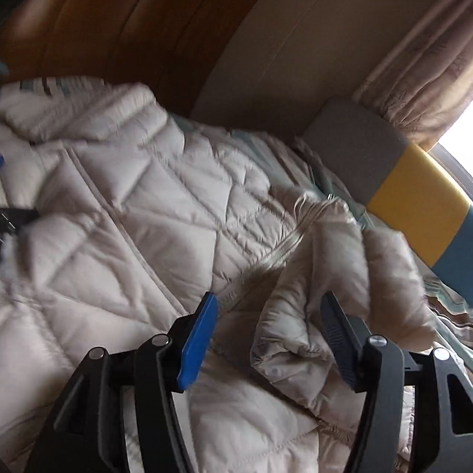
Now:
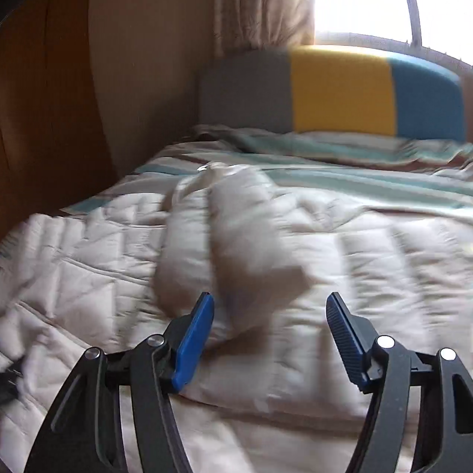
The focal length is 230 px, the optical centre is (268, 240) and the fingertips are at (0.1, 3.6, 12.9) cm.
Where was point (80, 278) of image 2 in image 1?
[175, 196]
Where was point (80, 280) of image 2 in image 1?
[175, 197]
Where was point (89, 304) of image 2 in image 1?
[185, 237]
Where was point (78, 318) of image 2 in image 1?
[165, 243]
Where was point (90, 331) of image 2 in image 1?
[174, 268]
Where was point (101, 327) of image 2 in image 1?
[190, 273]
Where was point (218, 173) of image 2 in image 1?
[345, 213]
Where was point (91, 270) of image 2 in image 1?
[191, 198]
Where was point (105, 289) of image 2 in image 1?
[208, 234]
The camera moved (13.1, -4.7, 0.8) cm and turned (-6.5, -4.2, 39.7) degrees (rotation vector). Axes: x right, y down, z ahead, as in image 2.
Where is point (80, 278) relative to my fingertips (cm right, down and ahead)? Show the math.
Same point in image 1: (175, 196)
Lens distortion: too large to triangulate
Depth by eye ≈ 19.8 cm
Right of the camera ≈ -22.0 cm
Down from the camera ≈ 4.5 cm
Offset = (right, down, depth) − fingertips = (-22.0, 4.5, 19.8) − (0.1, 3.6, 12.9) = (-22.1, 0.9, 6.9) cm
Would the fingertips close on that exact spot? no
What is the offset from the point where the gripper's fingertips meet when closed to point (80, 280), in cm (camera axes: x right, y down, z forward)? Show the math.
Same point in image 1: (175, 197)
Lens distortion: too large to triangulate
Depth by eye ≈ 19.6 cm
Right of the camera ≈ -21.8 cm
Down from the camera ≈ 4.7 cm
Offset = (right, down, depth) − fingertips = (-21.8, 4.7, 19.6) − (0.1, 3.6, 12.9) = (-21.9, 1.1, 6.7) cm
Would the fingertips close on that exact spot? no
